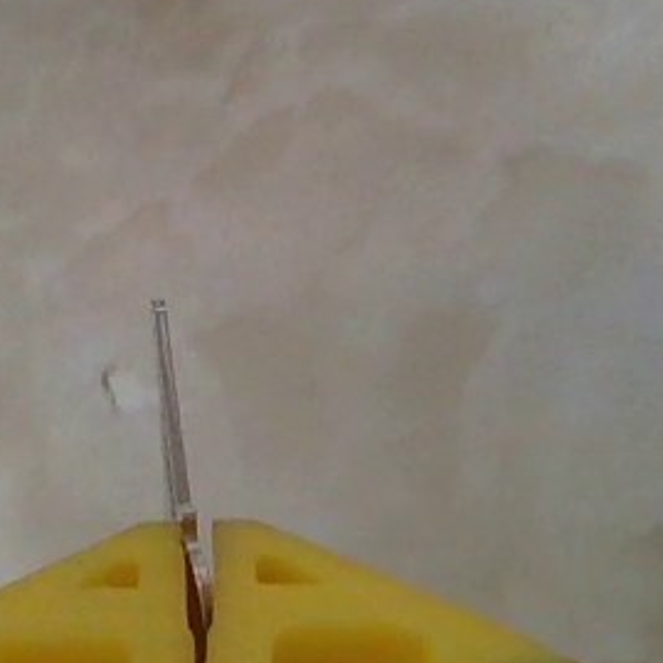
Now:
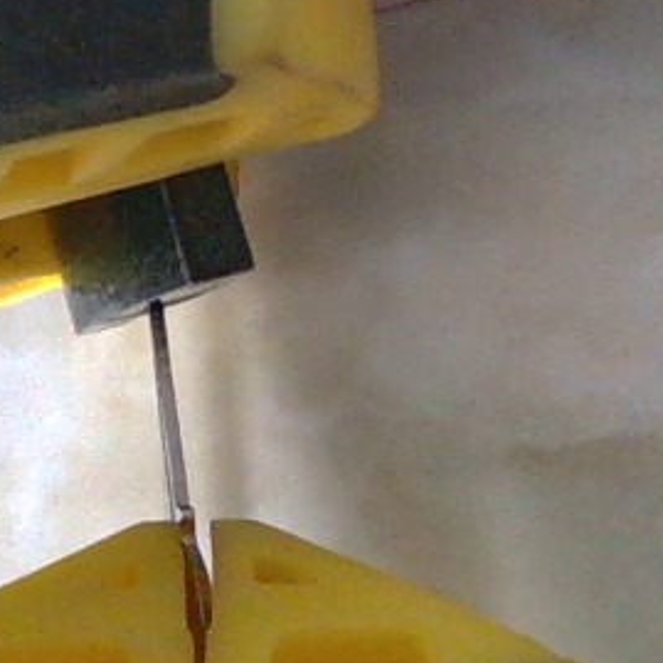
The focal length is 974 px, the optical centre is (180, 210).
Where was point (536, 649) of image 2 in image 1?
on the gripper
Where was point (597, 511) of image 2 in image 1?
out of view
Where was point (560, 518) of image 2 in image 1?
out of view
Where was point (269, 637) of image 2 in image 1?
on the gripper
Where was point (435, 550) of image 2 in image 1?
out of view
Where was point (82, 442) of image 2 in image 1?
out of view
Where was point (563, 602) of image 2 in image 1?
out of view
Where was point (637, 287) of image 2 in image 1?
out of view
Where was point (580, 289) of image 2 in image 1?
out of view
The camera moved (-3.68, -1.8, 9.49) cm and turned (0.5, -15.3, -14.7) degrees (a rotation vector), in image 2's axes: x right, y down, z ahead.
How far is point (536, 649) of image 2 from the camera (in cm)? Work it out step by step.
Same point in image 1: it moves with the camera, so can't triangulate
Depth ~ 6.8 cm
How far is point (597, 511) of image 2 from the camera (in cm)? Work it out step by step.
Same point in image 1: out of view, so can't triangulate
Depth ~ 8.9 cm
